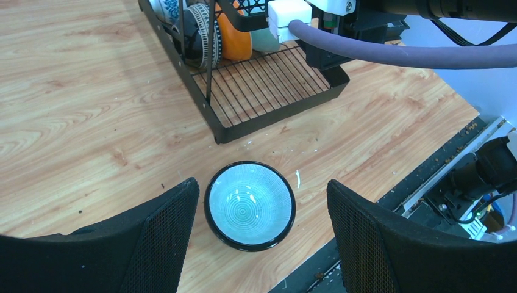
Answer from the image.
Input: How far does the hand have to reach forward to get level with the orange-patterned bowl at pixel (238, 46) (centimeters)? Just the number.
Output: 36
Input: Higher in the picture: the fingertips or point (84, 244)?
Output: the fingertips
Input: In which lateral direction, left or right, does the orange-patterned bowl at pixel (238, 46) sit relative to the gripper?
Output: left
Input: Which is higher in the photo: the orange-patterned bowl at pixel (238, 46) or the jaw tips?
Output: the orange-patterned bowl at pixel (238, 46)
